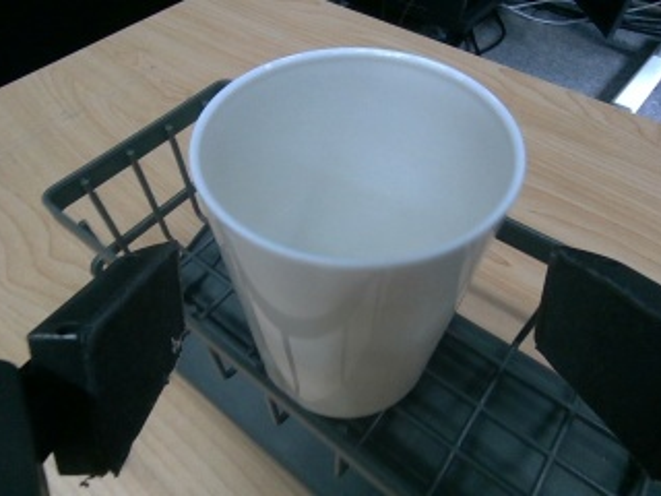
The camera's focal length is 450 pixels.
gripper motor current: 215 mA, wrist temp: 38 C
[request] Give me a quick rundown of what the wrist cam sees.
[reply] An empty white cup is standing upright in a dark wire rack or basket on a light wood-grain table. Two black gripper fingers are open on either side of it. Some cables and grey floor show in the background at the top right.
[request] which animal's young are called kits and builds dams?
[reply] That's the beaver, whose young are called kits.
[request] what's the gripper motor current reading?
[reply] 215 mA
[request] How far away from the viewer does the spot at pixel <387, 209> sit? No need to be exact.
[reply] about 6 inches
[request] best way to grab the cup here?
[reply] Gently pinch its sides, then lift straight up.
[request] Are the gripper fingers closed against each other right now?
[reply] No, they're wide apart.
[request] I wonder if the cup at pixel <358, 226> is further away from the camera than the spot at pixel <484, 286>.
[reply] no
